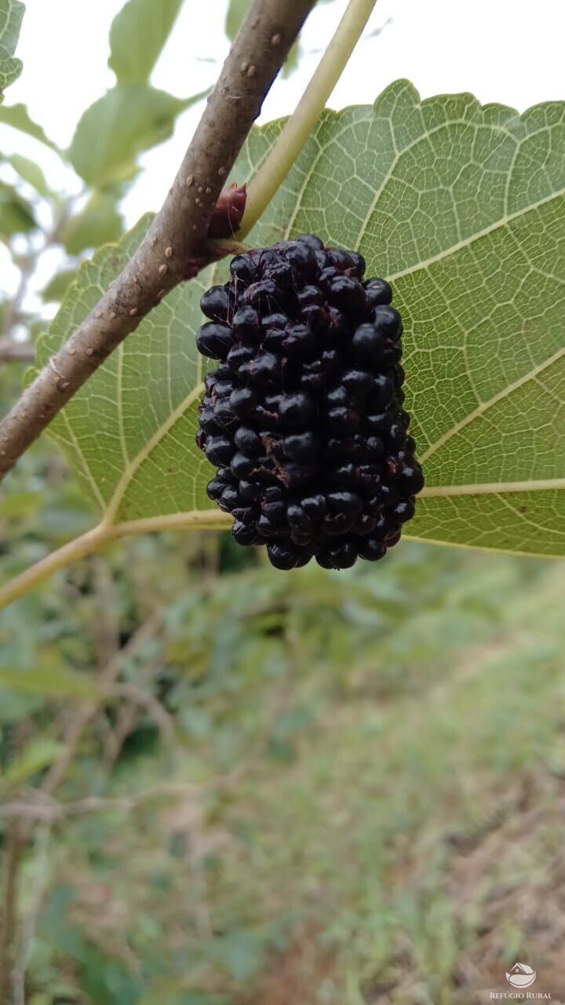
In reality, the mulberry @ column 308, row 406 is 1.7 centimetres wide.
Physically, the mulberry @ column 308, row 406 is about 2.7 centimetres in length.
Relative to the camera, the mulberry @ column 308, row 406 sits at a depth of 7.6 centimetres.
